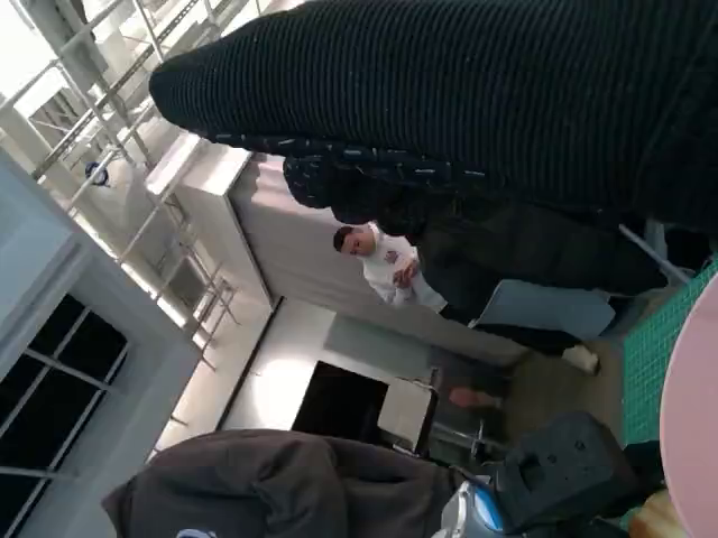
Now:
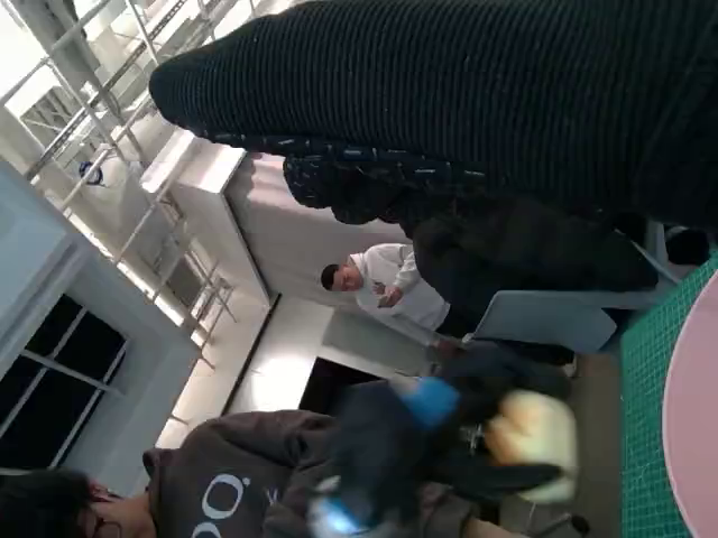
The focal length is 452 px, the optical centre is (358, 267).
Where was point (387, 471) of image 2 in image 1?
moved
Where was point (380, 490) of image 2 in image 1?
moved
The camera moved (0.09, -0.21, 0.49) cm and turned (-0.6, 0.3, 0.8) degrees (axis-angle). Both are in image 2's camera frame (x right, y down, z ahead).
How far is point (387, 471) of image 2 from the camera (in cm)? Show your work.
Match in image 1: it moved, so can't triangulate
Depth by eye ≈ 25.1 cm
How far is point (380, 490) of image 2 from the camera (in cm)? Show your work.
Match in image 1: it moved, so can't triangulate
Depth by eye ≈ 24.8 cm
